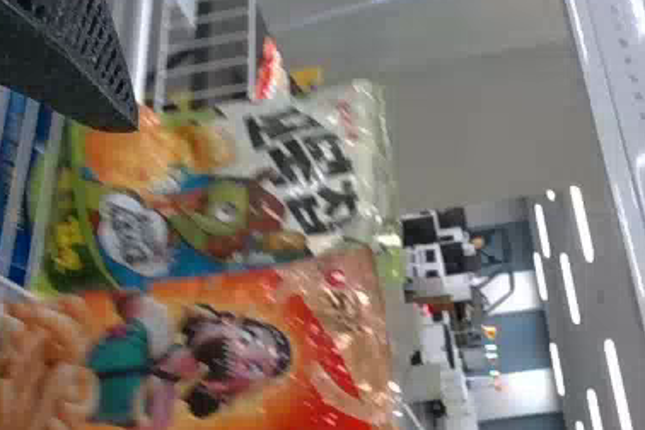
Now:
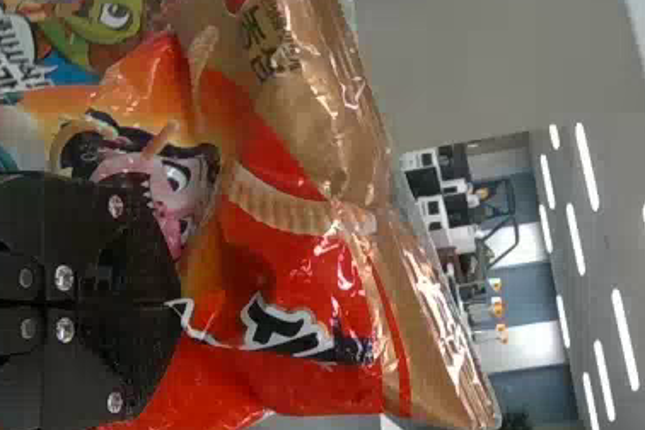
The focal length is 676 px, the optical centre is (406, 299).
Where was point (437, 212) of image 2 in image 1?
[434, 260]
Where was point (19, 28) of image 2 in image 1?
[156, 222]
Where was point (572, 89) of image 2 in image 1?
[566, 160]
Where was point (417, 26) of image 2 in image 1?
[421, 102]
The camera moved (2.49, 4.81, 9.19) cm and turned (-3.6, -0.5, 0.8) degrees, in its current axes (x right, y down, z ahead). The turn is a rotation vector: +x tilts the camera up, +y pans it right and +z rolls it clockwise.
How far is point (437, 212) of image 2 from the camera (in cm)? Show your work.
In image 1: (434, 260)
Lens distortion: small
Corrected for the turn = (434, 260) rotated by (3.6, 0.5, -0.8) degrees = (439, 217)
Disparity in y = 217 - 212 = 5 px, too small to triangulate
Depth by eye ~ 731.2 cm
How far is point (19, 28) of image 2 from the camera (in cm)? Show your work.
In image 1: (156, 222)
Lens distortion: small
Corrected for the turn = (156, 222) rotated by (3.6, 0.5, -0.8) degrees = (159, 182)
Disparity in y = 182 - 28 = 154 px
Pixels from centre = 182 - 299 = -117 px
Depth = (focal length * move down - pixels from centre * move ahead) / disparity = (676 * 4.81 - (-117) * 9.19) / 154 = (3251.56 - (-1075.23)) / 154 = 4326.79 / 154 = 28.1 cm
